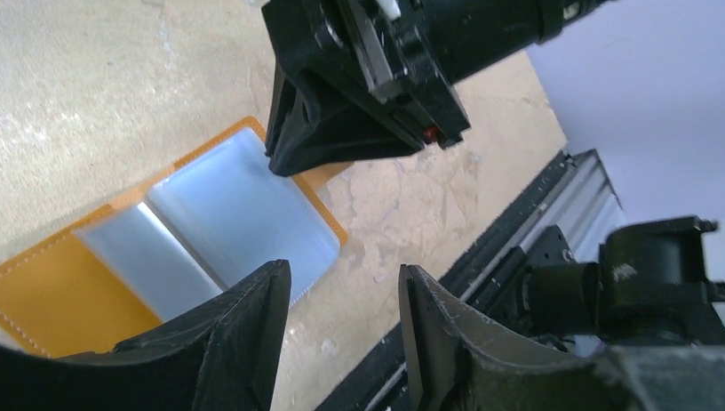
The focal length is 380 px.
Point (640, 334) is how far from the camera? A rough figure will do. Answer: 10 in.
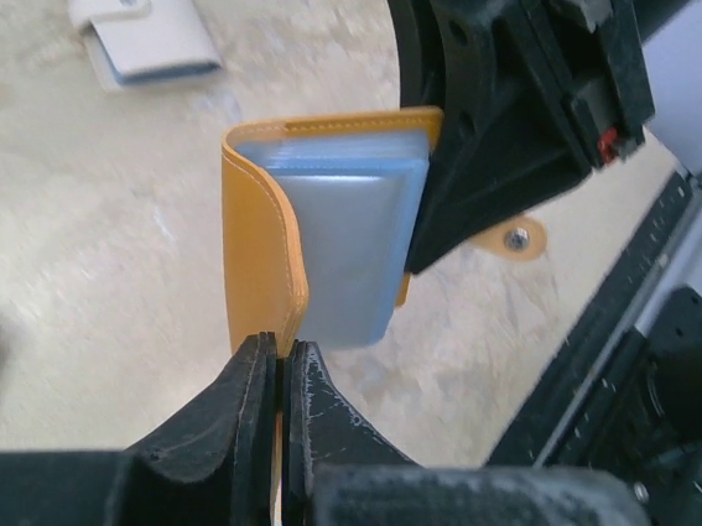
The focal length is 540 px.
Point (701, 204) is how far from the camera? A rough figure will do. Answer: 21 in.
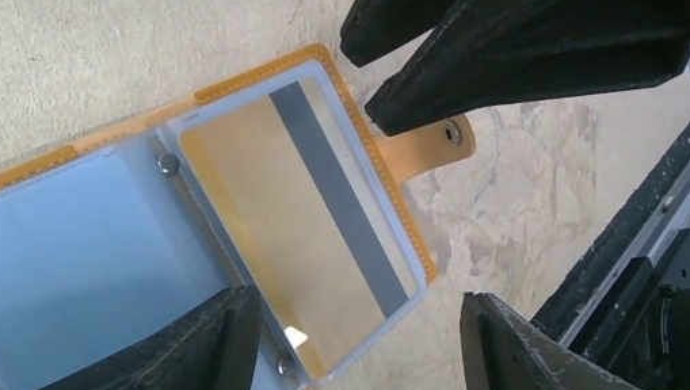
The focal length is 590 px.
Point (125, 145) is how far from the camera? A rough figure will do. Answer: 6 in.
